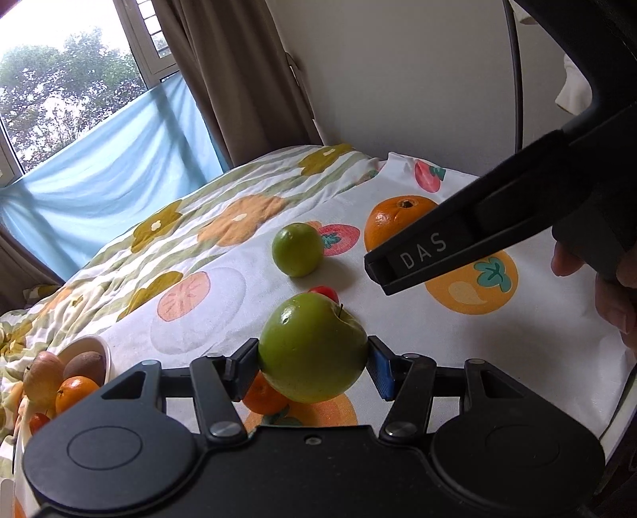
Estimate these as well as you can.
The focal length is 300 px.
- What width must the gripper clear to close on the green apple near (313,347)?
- Roughly 4.9 centimetres.
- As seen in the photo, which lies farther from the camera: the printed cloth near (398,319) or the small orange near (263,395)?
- The printed cloth.
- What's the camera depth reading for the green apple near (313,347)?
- Roughly 12.0 centimetres.
